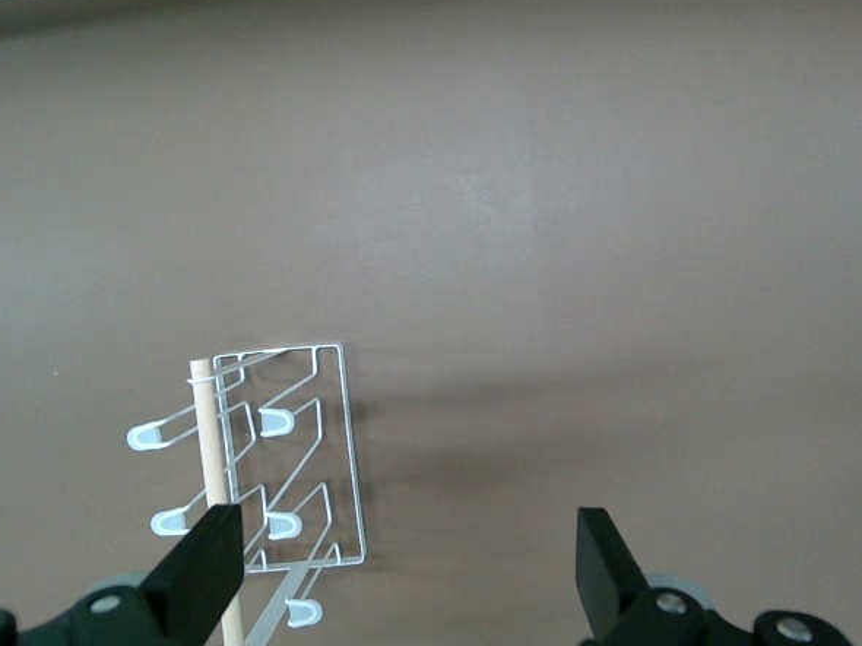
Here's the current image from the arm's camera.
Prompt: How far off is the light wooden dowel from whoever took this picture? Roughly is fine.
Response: Approx. 40 cm

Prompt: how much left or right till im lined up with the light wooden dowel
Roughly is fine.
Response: Left 17 cm

